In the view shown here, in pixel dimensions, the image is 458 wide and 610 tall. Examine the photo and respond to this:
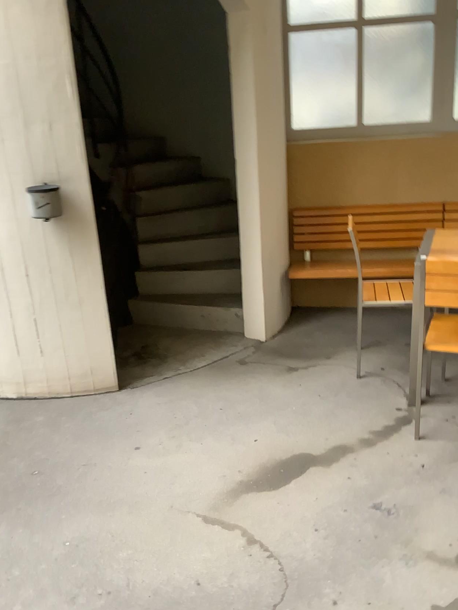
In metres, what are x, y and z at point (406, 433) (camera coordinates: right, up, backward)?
(0.80, -0.58, -2.64)

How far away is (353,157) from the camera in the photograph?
4209 millimetres

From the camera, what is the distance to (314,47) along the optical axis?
417 centimetres

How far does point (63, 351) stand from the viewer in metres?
3.20

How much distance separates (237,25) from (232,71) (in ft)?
0.82

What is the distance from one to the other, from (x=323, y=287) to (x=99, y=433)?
228 cm

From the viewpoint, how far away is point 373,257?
422cm

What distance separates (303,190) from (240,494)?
8.56 feet

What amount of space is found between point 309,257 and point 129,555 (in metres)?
2.76

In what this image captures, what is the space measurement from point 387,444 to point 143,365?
5.42 feet

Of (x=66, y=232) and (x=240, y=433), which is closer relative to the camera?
(x=240, y=433)

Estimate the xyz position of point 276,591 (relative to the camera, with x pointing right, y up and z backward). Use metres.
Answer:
(0.15, -0.89, -1.81)

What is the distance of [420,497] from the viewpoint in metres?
2.20

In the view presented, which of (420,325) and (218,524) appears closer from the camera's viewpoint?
(218,524)

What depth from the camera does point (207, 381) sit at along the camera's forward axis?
3.34 metres

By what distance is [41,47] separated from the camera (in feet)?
9.03

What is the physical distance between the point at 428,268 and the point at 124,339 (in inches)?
90.6

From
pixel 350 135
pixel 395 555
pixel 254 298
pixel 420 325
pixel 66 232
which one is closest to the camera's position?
pixel 395 555

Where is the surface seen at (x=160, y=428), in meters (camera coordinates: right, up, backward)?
(-0.33, -0.60, -2.86)

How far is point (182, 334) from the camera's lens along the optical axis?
13.5 ft

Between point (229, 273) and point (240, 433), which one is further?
point (229, 273)

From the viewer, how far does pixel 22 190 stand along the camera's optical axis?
2914 mm

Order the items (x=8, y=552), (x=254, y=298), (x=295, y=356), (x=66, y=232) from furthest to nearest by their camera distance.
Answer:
(x=254, y=298), (x=295, y=356), (x=66, y=232), (x=8, y=552)
